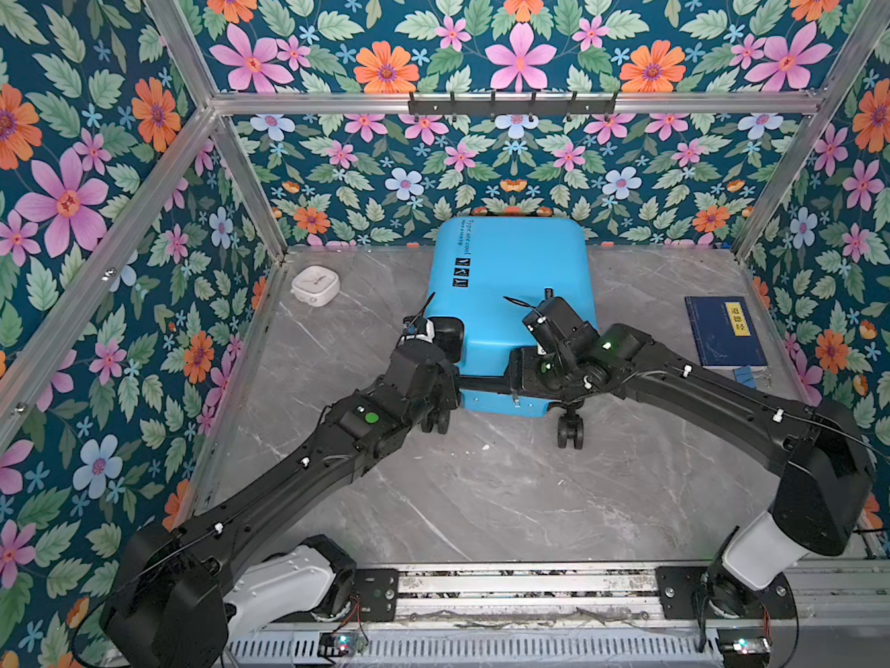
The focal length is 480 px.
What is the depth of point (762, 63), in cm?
89.8
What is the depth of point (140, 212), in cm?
74.0
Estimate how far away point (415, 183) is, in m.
1.111
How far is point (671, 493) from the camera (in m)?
0.854
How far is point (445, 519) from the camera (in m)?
0.827
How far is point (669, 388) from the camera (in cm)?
52.9
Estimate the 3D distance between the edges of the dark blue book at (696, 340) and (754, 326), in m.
0.135
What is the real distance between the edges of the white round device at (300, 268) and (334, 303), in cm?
12.7
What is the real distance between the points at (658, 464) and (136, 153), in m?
1.033
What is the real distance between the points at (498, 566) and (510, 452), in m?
0.186
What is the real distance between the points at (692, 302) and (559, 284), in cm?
40.4
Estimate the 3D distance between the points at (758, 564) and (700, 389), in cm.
27.0
